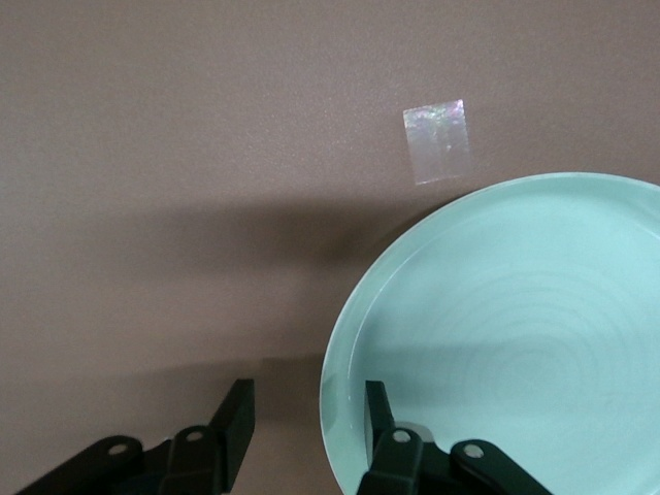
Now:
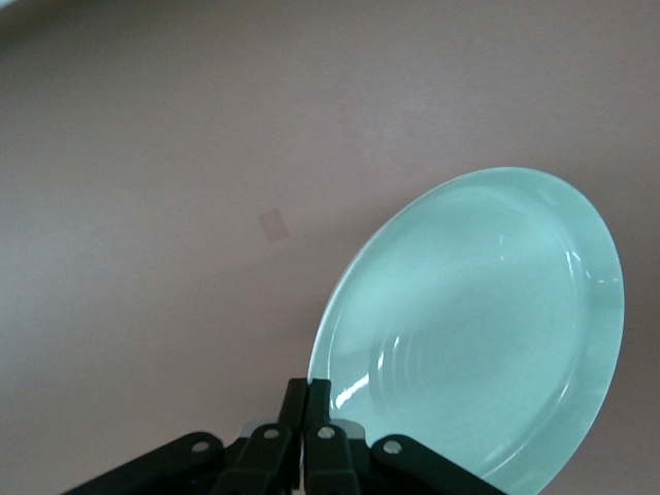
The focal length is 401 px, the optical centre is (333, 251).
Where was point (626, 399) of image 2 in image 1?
out of view
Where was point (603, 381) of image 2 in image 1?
out of view
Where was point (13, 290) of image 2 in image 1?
out of view
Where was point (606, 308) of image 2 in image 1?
out of view
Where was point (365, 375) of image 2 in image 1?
moved
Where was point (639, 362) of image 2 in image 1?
out of view
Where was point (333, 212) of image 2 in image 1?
[593, 142]
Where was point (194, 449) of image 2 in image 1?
on the gripper
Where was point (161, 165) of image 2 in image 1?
out of view
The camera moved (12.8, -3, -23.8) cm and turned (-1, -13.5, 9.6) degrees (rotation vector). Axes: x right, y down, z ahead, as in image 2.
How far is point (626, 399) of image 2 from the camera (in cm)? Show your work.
In image 1: out of view, so can't triangulate
Depth by eye ≈ 34.5 cm
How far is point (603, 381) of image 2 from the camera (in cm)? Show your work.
In image 1: out of view, so can't triangulate
Depth by eye ≈ 18.1 cm
